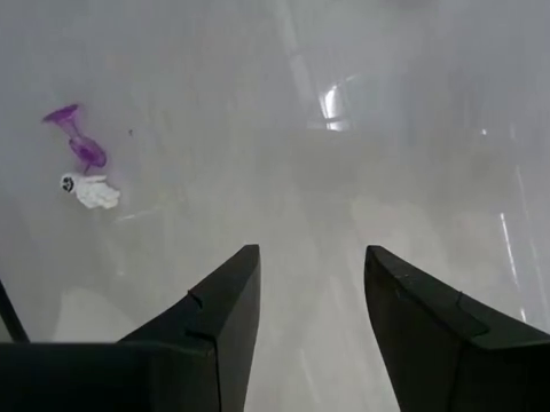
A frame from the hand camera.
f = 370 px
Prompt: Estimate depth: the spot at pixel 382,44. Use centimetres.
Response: Roughly 16.2 centimetres

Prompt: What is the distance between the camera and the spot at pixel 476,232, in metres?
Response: Roughly 0.169 metres

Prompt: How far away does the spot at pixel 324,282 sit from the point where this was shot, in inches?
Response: Roughly 7.8 inches

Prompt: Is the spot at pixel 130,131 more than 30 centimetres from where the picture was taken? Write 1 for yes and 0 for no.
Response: 0

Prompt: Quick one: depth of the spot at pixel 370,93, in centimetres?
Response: Roughly 16.8 centimetres

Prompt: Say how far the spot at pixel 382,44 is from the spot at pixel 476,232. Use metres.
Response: Roughly 0.096 metres

